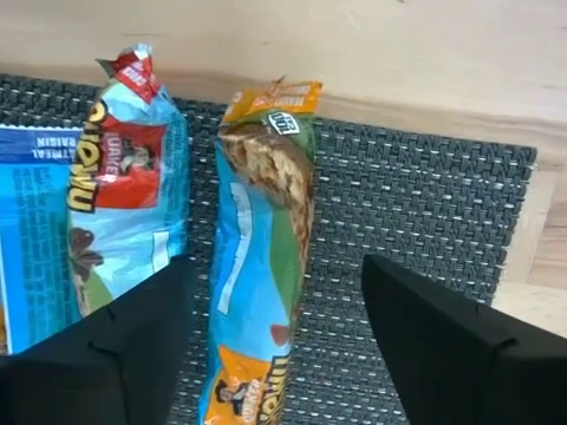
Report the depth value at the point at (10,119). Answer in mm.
126 mm or so.
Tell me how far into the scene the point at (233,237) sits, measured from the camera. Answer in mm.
Maybe 110 mm.
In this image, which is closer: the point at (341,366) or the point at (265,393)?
It's the point at (265,393).
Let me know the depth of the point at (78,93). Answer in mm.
It's about 125 mm away.
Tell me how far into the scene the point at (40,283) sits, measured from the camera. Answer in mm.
Roughly 114 mm.
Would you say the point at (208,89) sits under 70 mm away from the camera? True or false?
False
